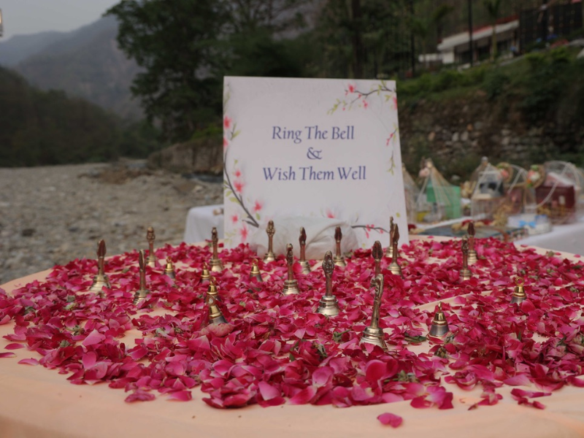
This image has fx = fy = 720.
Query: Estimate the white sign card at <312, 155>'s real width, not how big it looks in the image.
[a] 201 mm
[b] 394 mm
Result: b
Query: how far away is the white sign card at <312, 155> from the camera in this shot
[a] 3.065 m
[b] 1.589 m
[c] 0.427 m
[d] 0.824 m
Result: b
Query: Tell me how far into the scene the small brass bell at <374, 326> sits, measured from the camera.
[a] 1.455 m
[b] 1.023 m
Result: b
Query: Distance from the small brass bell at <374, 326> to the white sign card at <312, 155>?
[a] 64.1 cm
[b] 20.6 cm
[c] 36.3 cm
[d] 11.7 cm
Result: a
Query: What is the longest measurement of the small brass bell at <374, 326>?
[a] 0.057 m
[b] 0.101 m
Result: b
